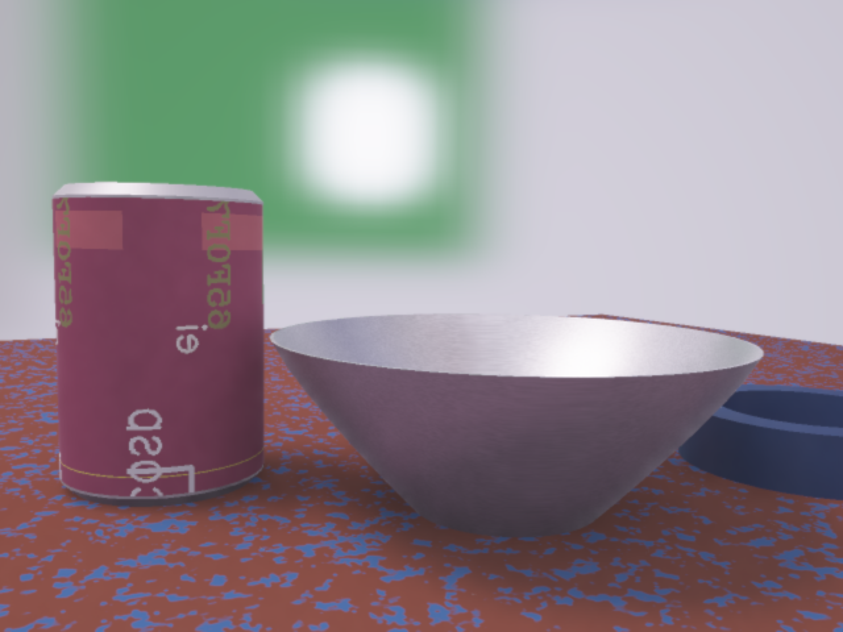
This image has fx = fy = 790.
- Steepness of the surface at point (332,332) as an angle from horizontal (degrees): 60°
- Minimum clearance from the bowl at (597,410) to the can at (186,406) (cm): 1.1 cm
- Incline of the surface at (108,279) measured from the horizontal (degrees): 90°
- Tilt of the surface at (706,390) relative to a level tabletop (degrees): 59°
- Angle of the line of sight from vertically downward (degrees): 84°
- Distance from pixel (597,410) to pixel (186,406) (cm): 14.1 cm
